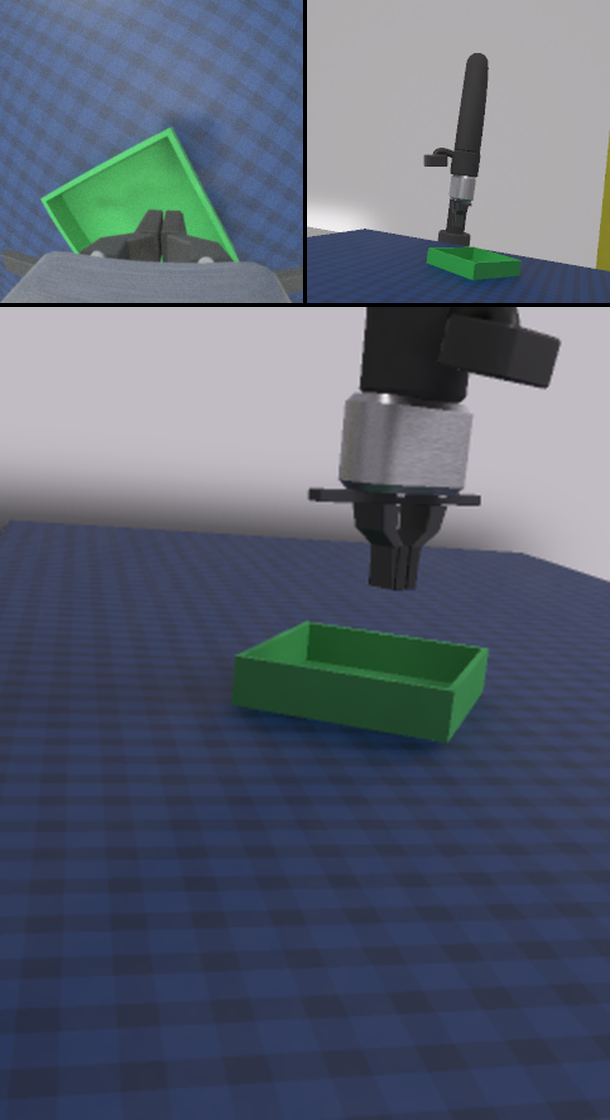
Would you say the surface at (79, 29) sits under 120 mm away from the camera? No.
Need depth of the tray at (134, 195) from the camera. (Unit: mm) 190
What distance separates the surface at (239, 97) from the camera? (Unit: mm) 169
